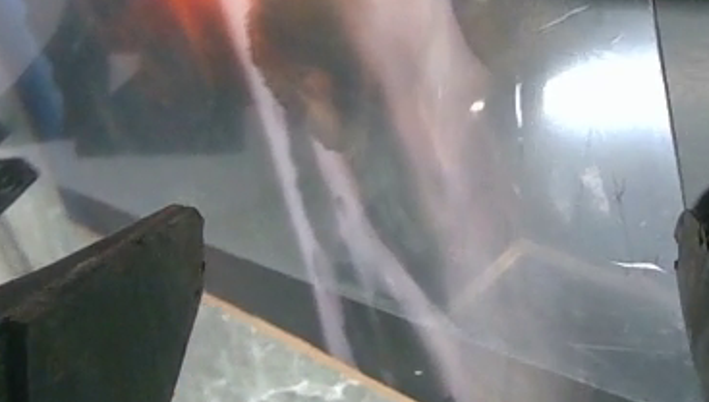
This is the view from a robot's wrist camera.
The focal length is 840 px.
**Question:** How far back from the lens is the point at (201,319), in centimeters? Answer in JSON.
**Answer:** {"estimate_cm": 38.3}

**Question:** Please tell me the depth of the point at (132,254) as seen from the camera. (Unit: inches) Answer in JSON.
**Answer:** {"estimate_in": 4.9}

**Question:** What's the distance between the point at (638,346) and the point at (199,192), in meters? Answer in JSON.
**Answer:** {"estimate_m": 0.174}

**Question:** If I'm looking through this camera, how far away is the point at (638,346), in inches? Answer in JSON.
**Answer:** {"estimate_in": 6.7}

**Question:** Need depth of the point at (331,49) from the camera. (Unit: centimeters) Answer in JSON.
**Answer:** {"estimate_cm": 20.2}

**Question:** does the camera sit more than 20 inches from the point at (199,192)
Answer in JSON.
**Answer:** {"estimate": false}

